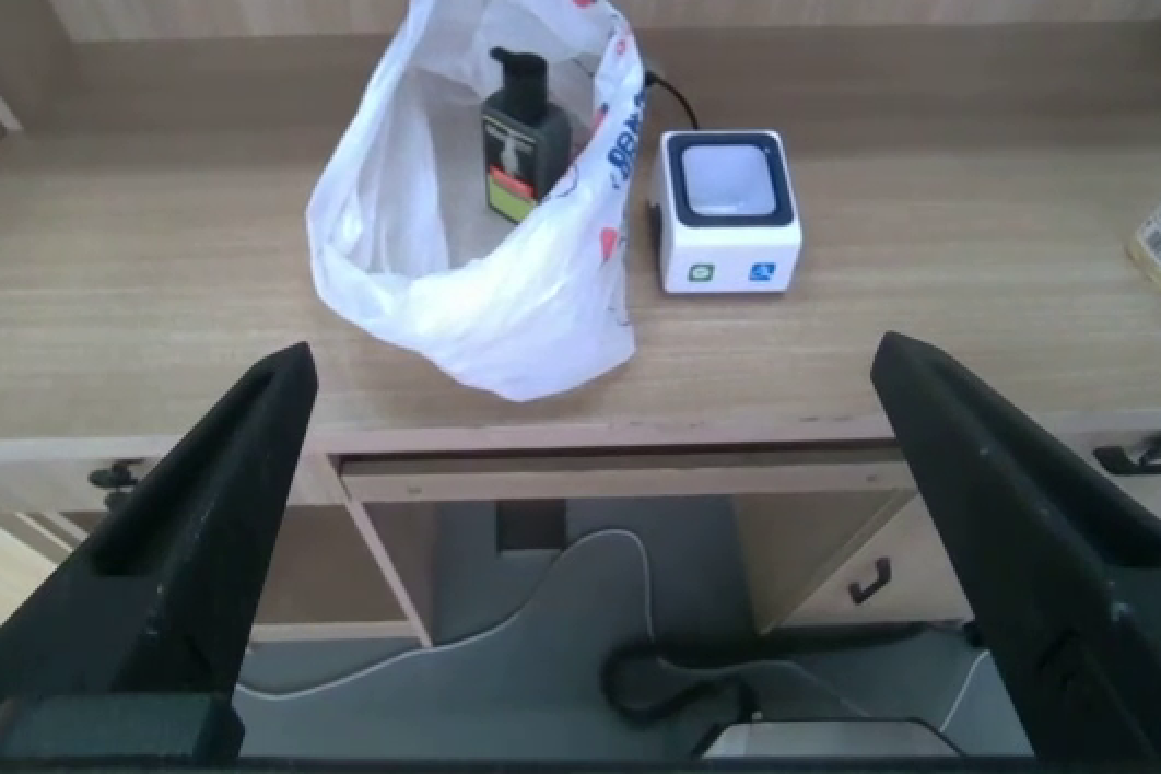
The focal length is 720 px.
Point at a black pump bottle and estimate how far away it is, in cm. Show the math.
Position in the image: (523, 136)
Edges: (482, 135), (571, 135)
Span in the image = 571 - 482 = 89 px
Actual span ≈ 6.8 cm
Depth = focal length × actual span / span in the image = 720 × 6.8 / 89 = 55.0 cm
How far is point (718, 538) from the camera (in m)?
1.203
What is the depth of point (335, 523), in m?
1.092
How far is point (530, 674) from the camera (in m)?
1.081
